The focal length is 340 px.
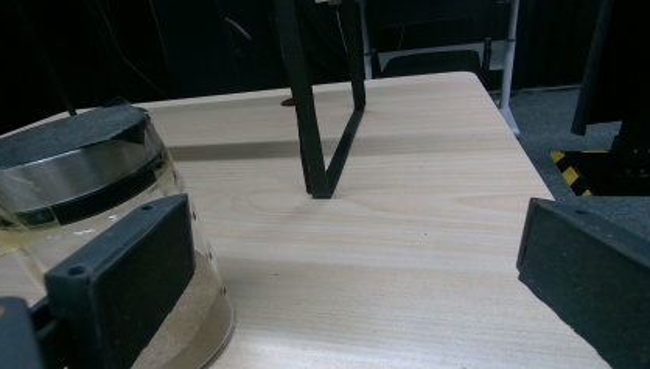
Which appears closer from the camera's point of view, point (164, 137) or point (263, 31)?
point (164, 137)

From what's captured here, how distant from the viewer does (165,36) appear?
1679 mm

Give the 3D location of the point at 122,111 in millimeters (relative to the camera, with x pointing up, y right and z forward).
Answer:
(27, -76, 125)

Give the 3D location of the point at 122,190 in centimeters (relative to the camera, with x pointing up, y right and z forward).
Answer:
(-0.2, -6.3, 10.5)

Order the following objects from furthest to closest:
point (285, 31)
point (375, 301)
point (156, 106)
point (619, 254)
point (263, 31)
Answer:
point (263, 31) → point (156, 106) → point (285, 31) → point (375, 301) → point (619, 254)

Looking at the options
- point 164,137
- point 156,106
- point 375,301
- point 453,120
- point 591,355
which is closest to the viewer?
point 591,355

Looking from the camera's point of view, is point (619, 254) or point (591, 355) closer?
point (619, 254)

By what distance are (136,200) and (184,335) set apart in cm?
6.1

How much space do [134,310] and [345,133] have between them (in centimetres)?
30.4

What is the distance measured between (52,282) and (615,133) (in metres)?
1.920

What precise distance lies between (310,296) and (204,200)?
146mm

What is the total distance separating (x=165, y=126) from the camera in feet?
1.588

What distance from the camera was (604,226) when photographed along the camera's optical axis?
0.070 m

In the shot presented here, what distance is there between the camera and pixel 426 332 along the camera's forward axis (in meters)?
0.146

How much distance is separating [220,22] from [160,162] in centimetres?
174.5

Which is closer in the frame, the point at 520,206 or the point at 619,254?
the point at 619,254

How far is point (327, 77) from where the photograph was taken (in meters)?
2.322

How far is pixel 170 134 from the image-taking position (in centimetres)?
45.1

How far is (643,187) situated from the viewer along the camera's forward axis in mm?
1084

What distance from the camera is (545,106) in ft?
5.998

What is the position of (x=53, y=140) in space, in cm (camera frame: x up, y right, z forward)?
(1.4, -8.5, 10.5)

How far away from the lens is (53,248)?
0.325 feet

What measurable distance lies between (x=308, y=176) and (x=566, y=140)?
5.352ft
